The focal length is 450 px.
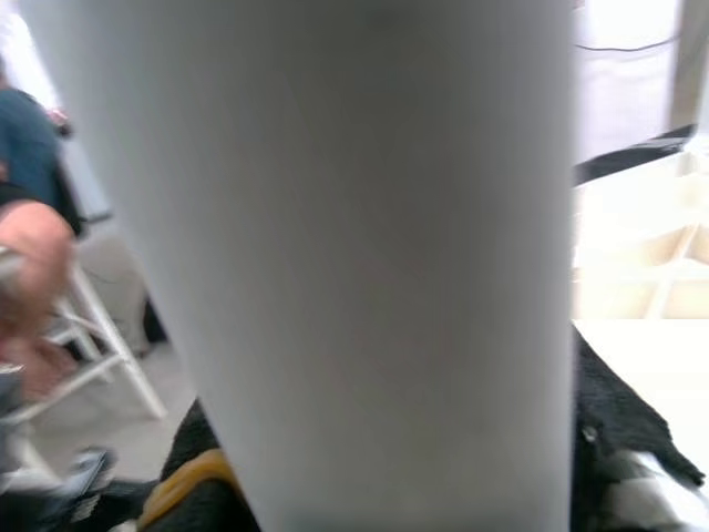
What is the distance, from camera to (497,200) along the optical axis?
5.1 centimetres

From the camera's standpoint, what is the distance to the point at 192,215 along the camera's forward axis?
54mm

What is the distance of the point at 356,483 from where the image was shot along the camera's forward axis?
6.5 cm

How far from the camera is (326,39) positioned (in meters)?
0.045

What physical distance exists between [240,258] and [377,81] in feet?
0.083

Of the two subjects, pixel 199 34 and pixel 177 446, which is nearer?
pixel 199 34

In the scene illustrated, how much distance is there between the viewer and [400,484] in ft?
0.212

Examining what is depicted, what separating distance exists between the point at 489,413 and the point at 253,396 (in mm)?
32

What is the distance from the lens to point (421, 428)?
0.060 m

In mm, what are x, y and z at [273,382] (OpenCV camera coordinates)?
(-11, 16, 60)

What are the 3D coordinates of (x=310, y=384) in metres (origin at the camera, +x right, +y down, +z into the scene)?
(-0.006, 0.016, 0.059)

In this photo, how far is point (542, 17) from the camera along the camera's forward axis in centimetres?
4.7

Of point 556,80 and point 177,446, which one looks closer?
point 556,80

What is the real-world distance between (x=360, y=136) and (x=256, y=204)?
14 millimetres

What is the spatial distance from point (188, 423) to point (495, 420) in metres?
0.049

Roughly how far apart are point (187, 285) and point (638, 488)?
6.9 cm

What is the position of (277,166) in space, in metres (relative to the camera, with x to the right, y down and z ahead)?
(-0.009, -0.010, 0.049)

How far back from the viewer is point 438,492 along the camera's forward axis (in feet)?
0.213

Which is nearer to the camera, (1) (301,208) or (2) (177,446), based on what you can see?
(1) (301,208)

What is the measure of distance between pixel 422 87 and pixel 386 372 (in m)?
0.034

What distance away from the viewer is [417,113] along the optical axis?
0.047 metres
